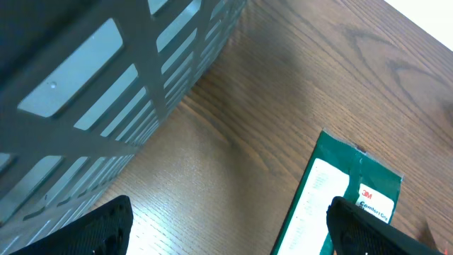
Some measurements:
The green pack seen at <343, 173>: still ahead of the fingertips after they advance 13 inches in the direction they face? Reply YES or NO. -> NO.
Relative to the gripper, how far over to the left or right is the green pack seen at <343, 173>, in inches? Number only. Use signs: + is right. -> +6.1
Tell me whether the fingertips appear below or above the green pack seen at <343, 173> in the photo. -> Below.
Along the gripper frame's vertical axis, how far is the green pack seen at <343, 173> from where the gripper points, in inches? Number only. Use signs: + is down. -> +4.6
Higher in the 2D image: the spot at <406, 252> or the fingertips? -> The fingertips.
